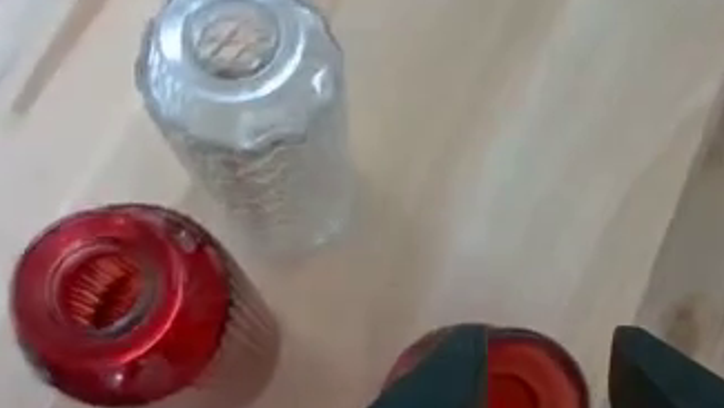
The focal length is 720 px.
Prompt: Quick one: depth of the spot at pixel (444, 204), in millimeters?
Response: From the viewpoint of this photo, the spot at pixel (444, 204) is 313 millimeters away.

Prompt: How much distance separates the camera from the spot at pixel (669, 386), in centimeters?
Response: Along the camera's viewing axis, the spot at pixel (669, 386) is 8 centimeters out.

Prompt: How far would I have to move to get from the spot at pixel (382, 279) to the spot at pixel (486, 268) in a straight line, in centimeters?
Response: The spot at pixel (382, 279) and the spot at pixel (486, 268) are 4 centimeters apart.

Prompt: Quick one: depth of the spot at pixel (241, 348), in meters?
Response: In this image, the depth of the spot at pixel (241, 348) is roughly 0.22 meters.

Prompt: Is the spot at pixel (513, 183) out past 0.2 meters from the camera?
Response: Yes.

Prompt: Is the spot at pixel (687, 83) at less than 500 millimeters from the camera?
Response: Yes.

